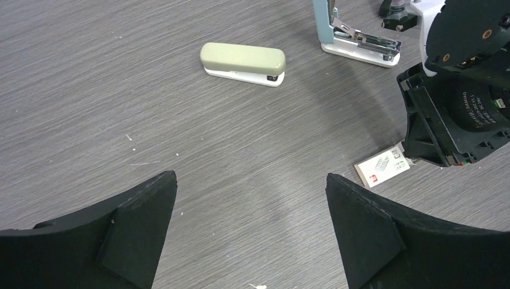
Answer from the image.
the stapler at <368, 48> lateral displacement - 15.4 centimetres right
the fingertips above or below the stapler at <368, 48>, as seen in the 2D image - below
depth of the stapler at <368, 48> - 33.8 centimetres
